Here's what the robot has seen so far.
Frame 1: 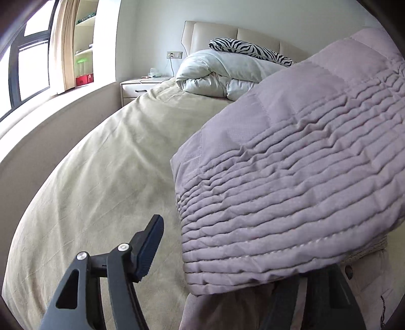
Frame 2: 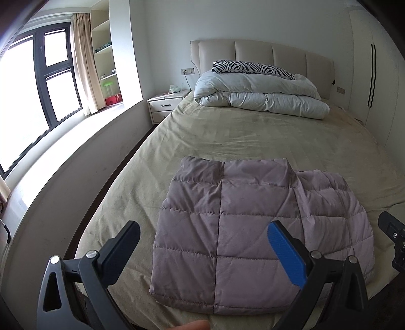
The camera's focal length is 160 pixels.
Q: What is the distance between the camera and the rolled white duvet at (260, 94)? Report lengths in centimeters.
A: 89.9
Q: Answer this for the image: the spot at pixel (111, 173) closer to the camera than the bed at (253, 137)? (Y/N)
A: N
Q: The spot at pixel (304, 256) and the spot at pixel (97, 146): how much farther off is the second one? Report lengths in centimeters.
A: 104.0
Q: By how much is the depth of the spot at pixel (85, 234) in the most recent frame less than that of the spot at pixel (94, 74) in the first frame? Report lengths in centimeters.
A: 95.9
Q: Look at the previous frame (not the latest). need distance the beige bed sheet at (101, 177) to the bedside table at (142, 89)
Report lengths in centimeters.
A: 147.9
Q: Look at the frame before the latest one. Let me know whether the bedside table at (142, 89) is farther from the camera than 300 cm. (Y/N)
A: N
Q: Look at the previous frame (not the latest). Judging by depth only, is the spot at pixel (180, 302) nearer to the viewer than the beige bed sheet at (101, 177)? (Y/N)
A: Y
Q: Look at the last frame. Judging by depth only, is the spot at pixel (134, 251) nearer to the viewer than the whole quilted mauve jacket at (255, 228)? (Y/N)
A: N
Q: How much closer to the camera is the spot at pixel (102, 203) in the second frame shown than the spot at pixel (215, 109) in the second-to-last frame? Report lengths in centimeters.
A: 12.9
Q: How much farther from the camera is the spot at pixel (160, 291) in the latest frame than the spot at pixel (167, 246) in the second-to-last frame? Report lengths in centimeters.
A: 3.0
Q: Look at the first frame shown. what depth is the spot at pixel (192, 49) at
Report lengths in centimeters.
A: 121.3
